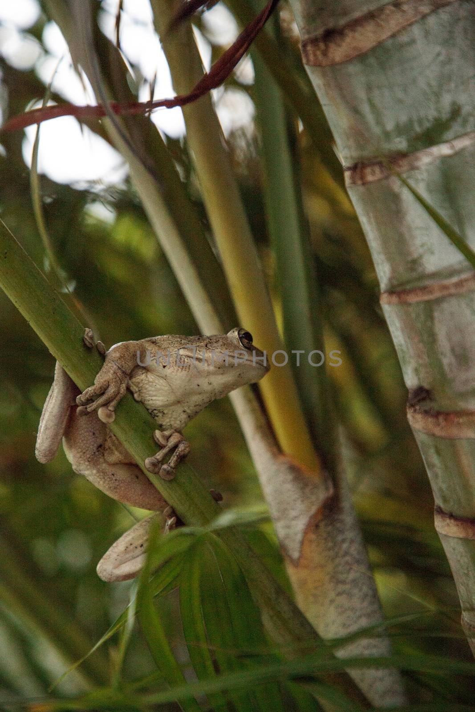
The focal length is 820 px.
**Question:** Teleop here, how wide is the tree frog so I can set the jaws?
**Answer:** 0.041 m.

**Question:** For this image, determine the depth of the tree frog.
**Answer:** 0.208 m.

